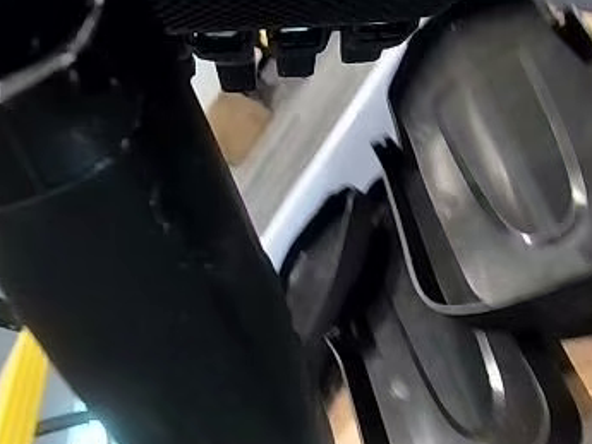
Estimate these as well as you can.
- sensor-to-point at (83, 249) distance: 6.5 cm
- est. distance the point at (247, 371) to the point at (174, 189): 3.4 cm
- depth reading for the point at (247, 371): 8.4 cm
